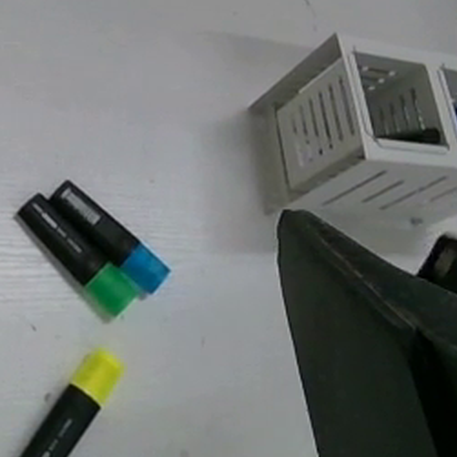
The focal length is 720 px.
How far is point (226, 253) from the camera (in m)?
0.58
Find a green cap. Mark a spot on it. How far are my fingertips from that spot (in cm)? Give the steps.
Where the fingertips would meet: pixel (104, 224), depth ≈ 14.9 cm
Green cap: pixel (110, 286), depth ≈ 51.3 cm
Forward = object depth − fingertip depth = 51.3 − 14.9 = 36.4 cm
Right of the fingertips ≈ -1.0 cm
Down from the fingertips ≈ 8.4 cm
Total distance = √(forward² + right² + down²) = √(36.4² + (-1.0)² + 8.4²) = 37.4 cm
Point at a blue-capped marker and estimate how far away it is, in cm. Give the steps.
Location: (81, 210)
Edges: (58, 188), (159, 282)
Span in the image = √((159 − 58)² + (282 − 188)²) = 138 px
Physical span ≈ 10.3 cm
Distance = focal length × physical span ÷ span in the image = 720 × 10.3 ÷ 138 = 53.7 cm
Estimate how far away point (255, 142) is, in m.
0.64
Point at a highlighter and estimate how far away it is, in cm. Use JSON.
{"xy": [81, 401], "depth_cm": 47.1}
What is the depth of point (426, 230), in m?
0.68
